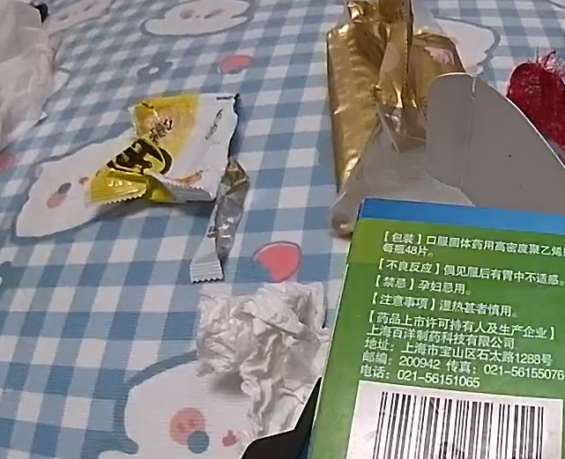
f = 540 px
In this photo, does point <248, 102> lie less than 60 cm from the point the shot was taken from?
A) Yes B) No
A
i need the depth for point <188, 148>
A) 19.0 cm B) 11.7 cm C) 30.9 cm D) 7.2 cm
C
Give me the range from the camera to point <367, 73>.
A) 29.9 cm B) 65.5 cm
A
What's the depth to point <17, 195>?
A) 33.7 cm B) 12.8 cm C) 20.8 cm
A
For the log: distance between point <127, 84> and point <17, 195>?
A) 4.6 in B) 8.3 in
A
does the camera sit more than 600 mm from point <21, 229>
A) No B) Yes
A
